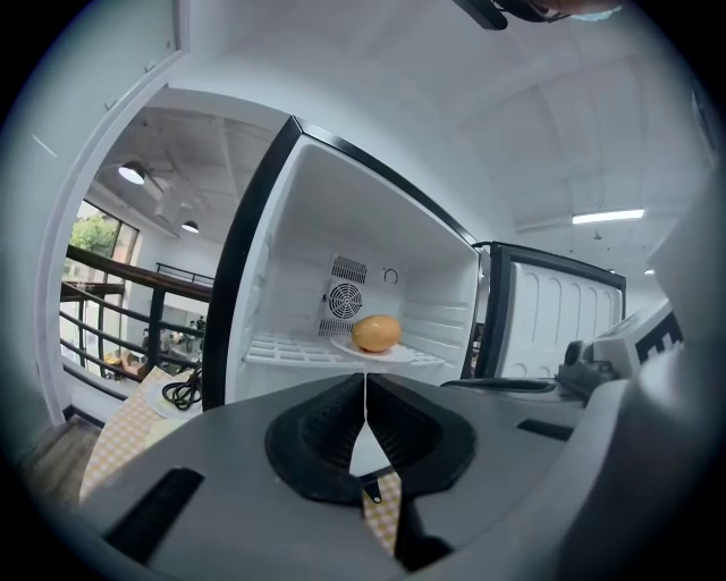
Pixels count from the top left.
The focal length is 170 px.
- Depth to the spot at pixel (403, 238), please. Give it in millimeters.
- ~326 mm
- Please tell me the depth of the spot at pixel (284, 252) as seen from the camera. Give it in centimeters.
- ~33 cm
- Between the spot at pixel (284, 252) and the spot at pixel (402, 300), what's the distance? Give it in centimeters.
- ~33 cm
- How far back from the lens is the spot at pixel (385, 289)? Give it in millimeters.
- ~458 mm
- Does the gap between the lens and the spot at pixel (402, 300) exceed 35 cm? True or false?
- true
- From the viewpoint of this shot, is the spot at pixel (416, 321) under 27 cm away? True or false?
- false
